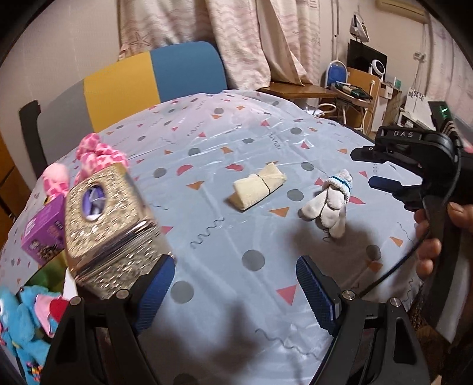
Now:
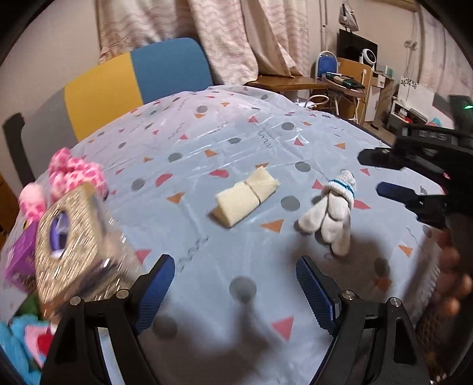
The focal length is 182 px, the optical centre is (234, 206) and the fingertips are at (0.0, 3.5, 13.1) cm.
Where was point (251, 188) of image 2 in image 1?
[263, 180]
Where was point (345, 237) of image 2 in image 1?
[341, 223]
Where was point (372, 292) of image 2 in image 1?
[364, 271]
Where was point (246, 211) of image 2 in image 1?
[257, 198]
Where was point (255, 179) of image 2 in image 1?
[266, 173]
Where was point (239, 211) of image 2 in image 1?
[252, 198]
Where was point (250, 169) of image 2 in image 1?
[261, 165]
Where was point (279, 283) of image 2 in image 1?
[284, 258]
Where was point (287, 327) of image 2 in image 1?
[291, 293]
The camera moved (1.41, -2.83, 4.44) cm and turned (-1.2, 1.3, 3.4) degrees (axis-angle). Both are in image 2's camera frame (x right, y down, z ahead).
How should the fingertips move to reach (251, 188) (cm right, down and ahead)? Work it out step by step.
In image 1: (263, 180)
Lens distortion: too large to triangulate
Depth ≈ 26.8 cm
Right of the camera = (x − centre x) × depth ÷ focal length = (251 − 234) × 26.8 ÷ 182 = 2.5 cm
Down from the camera = (y − centre y) × depth ÷ focal length = (188 − 206) × 26.8 ÷ 182 = -2.7 cm
Offset = (right, down, depth) − fingertips = (2.5, -2.7, 26.8) − (0.0, 3.5, 13.1) = (2.5, -6.2, 13.7) cm
Between the fingers? no
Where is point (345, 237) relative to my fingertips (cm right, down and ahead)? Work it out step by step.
In image 1: (341, 223)
Lens distortion: too large to triangulate
Depth ≈ 20.2 cm
Right of the camera ≈ 14.4 cm
Down from the camera ≈ 3.9 cm
Offset = (right, down, depth) − fingertips = (14.4, 3.9, 20.2) − (0.0, 3.5, 13.1) = (14.4, 0.4, 7.1) cm
Between the fingers? no
